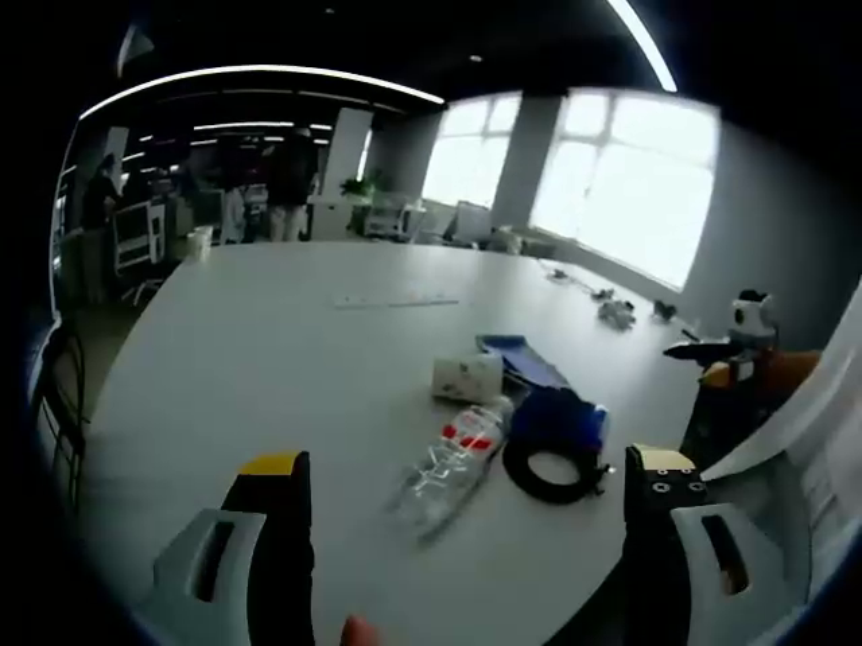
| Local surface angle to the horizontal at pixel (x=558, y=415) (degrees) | 51° |
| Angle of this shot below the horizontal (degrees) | 26° |
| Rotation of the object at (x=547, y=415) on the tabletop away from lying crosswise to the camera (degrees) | 13° |
